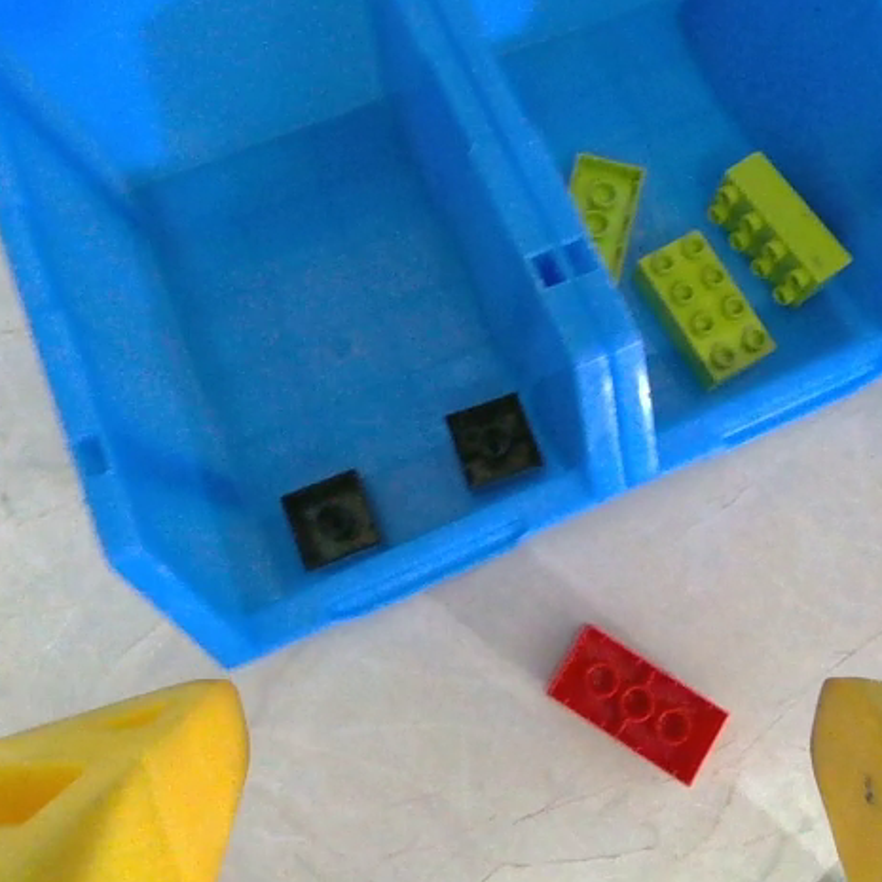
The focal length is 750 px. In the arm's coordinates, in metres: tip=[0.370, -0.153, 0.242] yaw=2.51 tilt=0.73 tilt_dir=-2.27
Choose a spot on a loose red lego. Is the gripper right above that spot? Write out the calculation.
Loose red lego: pixel (636, 702)
Going straight down, the gripper lands at: (495, 669)
Offset right in the picture ~ 0.054 m
Offset up in the picture ~ -0.013 m
Picture right, in the arm's axes = (cos(yaw), sin(yaw)) = (cos(2.51), sin(2.51)) = (-0.807, 0.590)
Picture up, in the arm's axes = (-sin(yaw), cos(yaw)) = (-0.590, -0.807)
Move = offset right * picture right + offset up * picture up = 0.054 * (-0.807, 0.590) + (-0.013) * (-0.590, -0.807) = (-0.036, 0.042) m
Target = tip + move = (0.370, -0.153) + (-0.036, 0.042) = (0.334, -0.111) m
Length of the move = sqrt((-0.036)**2 + 0.042**2) = 0.055 m
Lined up (within 0.02 m)? 0.055 >= 0.02, so no
